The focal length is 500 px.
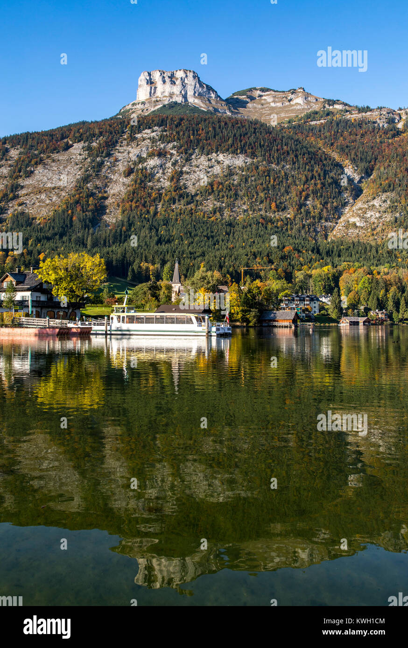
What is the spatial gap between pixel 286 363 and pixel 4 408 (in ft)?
93.5

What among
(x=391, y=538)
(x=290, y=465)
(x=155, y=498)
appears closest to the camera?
(x=391, y=538)

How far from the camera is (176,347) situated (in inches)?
2690

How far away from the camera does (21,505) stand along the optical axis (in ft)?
40.4

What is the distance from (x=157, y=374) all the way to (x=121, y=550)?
27263mm

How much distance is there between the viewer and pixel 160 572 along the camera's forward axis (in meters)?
9.55

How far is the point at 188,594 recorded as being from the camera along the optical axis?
29.2 feet

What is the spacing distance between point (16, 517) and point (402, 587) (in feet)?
27.7

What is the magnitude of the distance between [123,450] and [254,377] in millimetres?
19996

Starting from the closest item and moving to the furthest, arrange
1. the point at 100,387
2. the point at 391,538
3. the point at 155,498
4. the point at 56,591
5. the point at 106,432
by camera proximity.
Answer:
the point at 56,591 → the point at 391,538 → the point at 155,498 → the point at 106,432 → the point at 100,387

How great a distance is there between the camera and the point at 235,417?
22.3 meters

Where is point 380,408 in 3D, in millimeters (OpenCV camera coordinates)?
(8612, 4156, 24308)

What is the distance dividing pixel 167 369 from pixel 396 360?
24.1 metres

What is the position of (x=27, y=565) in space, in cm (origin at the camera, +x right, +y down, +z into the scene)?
(-343, 470, 970)

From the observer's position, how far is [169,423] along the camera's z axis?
20.9m

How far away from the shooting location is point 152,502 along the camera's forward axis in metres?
12.5

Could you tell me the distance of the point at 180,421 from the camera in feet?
69.6

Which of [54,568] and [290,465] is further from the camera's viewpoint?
[290,465]

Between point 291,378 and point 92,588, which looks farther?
point 291,378

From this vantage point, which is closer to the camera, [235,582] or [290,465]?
[235,582]

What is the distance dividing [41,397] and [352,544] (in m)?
20.0

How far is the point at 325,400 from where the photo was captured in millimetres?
26293

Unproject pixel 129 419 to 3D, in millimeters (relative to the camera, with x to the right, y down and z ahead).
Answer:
(-3211, 4141, 21517)
